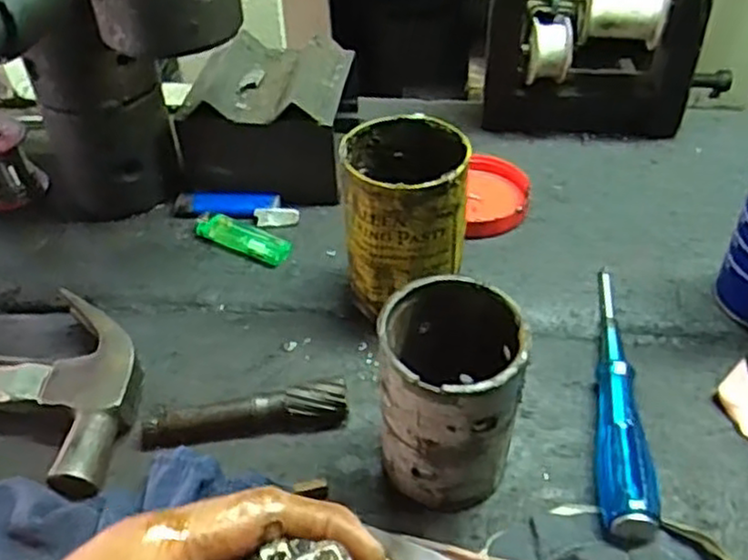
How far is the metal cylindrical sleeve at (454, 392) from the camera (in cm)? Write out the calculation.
Edge pixels: (448, 274), (457, 510)
Actual size parallel to the image plane: about 11.7 cm
Size in the image = sqrt((457 - 448)^2 + (510 - 274)^2) = 236 px
Focal length: about 710 px
Distance = focal length * actual size / size in the image = 710 * 11.7 / 236 = 35.2 cm
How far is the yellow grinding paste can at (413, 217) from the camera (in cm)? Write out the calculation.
Edge pixels: (355, 127), (375, 322)
Actual size parallel to the image plane: about 12.2 cm
Size in the image = sqrt((375 - 355)^2 + (322 - 127)^2) = 196 px
Distance = focal length * actual size / size in the image = 710 * 12.2 / 196 = 44.2 cm
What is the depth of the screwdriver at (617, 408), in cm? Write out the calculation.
Edge pixels: (598, 275), (635, 544)
Actual size parallel to the image plane: about 15.6 cm
Size in the image = sqrt((635 - 598)^2 + (544 - 275)^2) = 272 px
Distance = focal length * actual size / size in the image = 710 * 15.6 / 272 = 40.7 cm
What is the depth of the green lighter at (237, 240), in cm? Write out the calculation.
Edge pixels: (196, 220), (287, 257)
Actual size parallel to the image plane: about 7.2 cm
Size in the image = sqrt((287 - 196)^2 + (257 - 220)^2) = 98 px
Distance = focal length * actual size / size in the image = 710 * 7.2 / 98 = 52.2 cm
